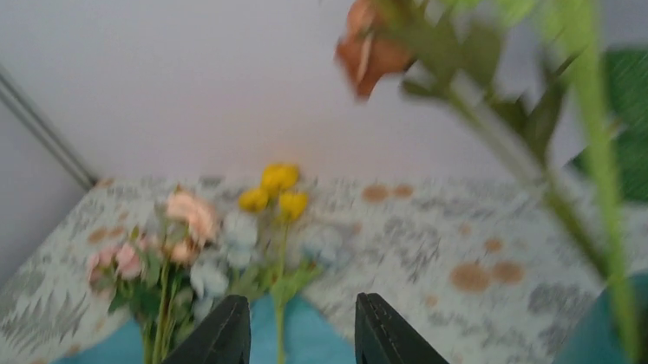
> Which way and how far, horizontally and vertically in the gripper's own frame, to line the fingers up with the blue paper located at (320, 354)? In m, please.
0.014 meters to the right / 0.271 meters down
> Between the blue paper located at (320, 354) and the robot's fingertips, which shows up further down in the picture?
The blue paper located at (320, 354)
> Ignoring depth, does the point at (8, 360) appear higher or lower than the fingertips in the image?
Lower
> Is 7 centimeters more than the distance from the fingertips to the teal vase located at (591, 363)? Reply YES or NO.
NO
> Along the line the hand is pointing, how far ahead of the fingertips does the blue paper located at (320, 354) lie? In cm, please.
Approx. 21.1 centimeters
